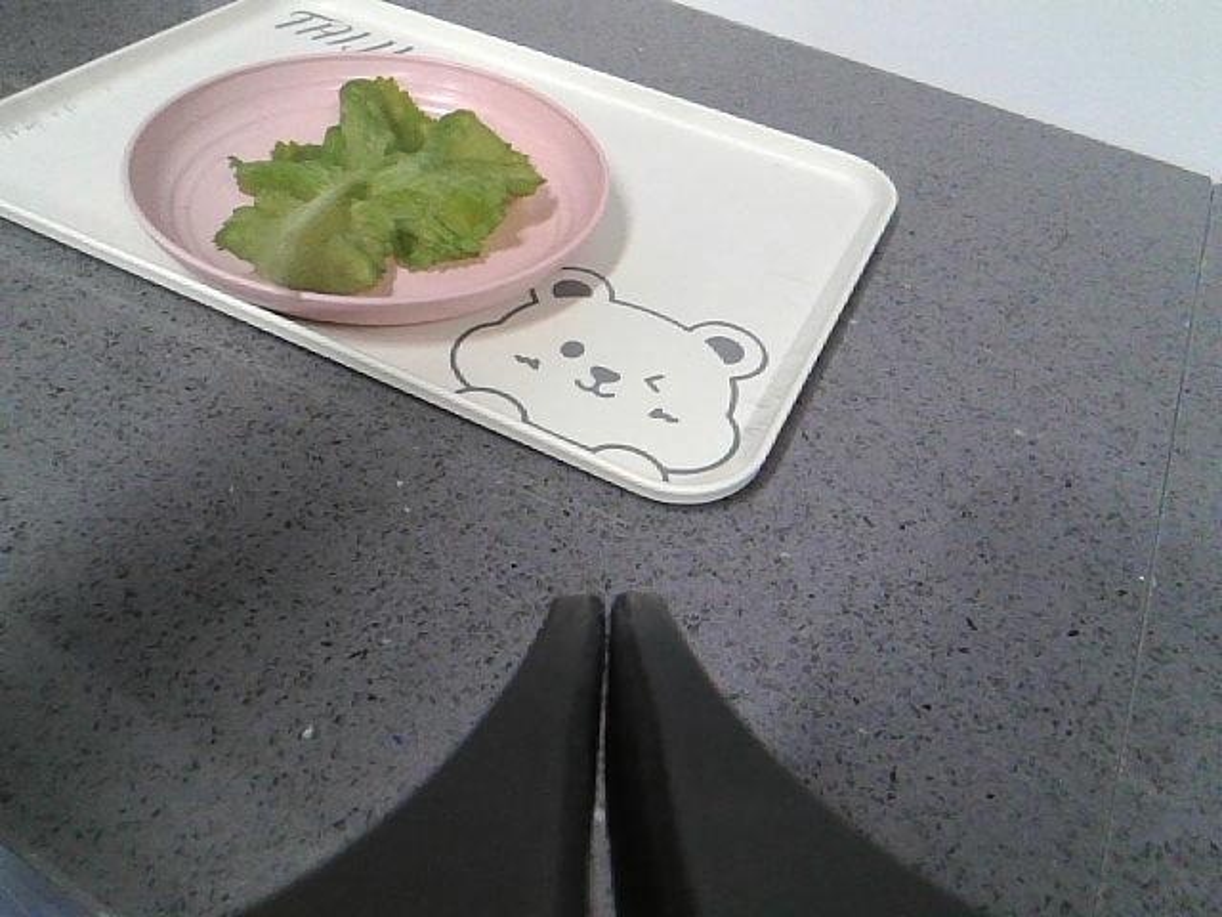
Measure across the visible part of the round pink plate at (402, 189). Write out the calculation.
True span ≈ 19.6 cm
Edge pixels: (128, 189), (608, 189)
Span in the image = 608 - 128 = 480 px
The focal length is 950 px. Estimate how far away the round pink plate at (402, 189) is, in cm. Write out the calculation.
Depth = focal length × true span / span in the image = 950 × 19.6 / 480 = 38.8 cm
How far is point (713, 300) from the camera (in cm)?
42.2
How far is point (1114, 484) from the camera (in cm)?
37.6
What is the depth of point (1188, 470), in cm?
38.8
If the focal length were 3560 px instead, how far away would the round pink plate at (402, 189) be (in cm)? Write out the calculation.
Depth = focal length × true span / span in the image = 3560 × 19.6 / 480 = 145.4 cm
